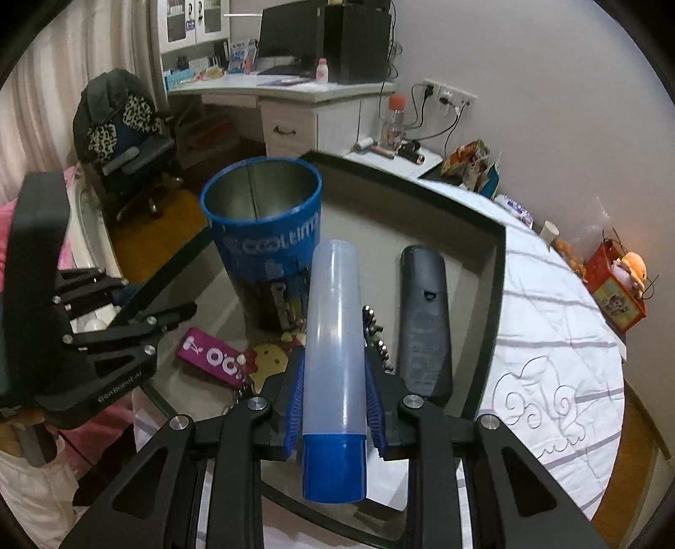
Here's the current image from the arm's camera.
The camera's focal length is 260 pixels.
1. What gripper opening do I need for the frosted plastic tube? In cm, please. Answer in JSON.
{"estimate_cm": 2.6}
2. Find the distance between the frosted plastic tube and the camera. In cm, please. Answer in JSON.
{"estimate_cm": 11.2}
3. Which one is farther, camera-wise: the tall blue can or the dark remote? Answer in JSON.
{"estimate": "dark remote"}
